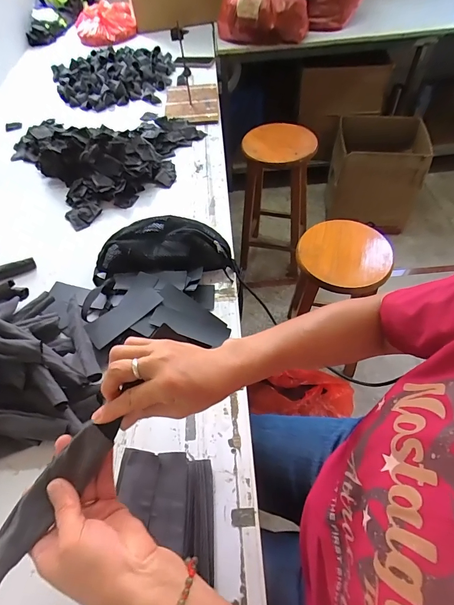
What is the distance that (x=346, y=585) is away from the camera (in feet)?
1.04

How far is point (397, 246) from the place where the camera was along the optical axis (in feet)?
6.06

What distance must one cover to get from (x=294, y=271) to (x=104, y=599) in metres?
1.59

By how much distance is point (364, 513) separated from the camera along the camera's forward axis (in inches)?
12.20

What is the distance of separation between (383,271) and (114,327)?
2.741 ft

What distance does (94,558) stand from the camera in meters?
0.28

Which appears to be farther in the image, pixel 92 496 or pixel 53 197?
pixel 53 197

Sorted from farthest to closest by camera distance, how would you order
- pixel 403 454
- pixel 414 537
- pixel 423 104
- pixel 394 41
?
pixel 423 104
pixel 394 41
pixel 403 454
pixel 414 537

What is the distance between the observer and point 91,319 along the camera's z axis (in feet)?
2.30

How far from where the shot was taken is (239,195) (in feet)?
7.02

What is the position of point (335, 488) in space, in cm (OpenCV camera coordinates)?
(11.6, 20.0, 37.8)

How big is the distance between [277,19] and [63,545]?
6.148 ft

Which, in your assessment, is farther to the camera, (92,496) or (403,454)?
(92,496)

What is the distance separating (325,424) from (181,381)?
15.23 inches

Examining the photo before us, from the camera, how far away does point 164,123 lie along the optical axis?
111.4cm

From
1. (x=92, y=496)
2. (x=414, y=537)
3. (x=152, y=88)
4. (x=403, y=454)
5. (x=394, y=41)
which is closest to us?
(x=414, y=537)

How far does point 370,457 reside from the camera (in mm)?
334

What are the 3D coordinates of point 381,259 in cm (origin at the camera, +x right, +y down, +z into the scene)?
(48.9, -13.4, 111.1)

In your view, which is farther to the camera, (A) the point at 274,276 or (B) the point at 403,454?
(A) the point at 274,276

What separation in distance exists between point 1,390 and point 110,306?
0.23 meters

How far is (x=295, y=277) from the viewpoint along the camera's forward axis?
1.79 metres

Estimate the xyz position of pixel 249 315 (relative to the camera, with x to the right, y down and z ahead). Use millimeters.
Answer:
(105, 59, 1634)

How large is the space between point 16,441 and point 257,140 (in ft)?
4.08
